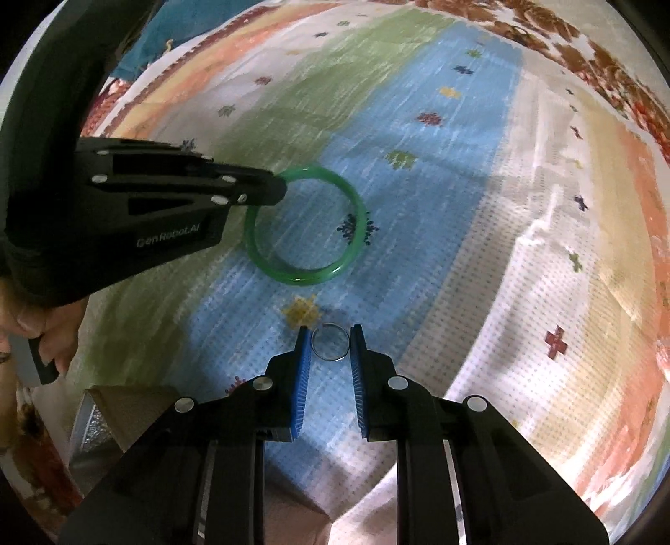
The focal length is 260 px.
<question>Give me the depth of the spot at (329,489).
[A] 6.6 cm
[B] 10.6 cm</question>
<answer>B</answer>
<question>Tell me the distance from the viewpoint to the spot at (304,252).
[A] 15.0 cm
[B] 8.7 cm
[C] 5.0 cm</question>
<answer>A</answer>
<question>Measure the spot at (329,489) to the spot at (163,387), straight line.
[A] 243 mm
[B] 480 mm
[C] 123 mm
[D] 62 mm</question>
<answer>C</answer>
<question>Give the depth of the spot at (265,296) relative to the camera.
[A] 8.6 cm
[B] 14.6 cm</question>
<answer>B</answer>
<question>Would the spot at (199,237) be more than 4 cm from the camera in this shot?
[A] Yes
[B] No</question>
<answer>A</answer>
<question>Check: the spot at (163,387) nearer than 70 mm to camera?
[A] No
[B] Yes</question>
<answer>A</answer>
